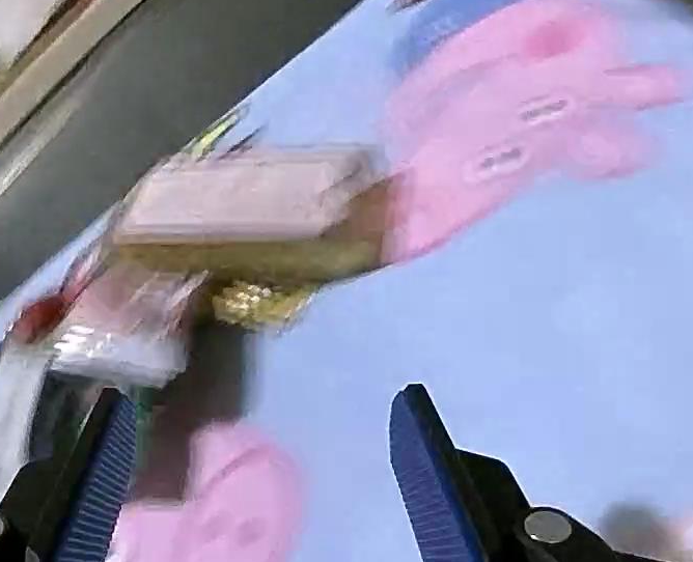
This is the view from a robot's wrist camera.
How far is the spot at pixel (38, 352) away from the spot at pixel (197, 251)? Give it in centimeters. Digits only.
8.4
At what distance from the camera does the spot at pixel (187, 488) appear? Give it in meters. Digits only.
0.253
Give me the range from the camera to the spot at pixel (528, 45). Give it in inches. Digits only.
11.7
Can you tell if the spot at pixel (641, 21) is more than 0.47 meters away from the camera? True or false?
false
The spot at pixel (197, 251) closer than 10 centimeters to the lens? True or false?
false
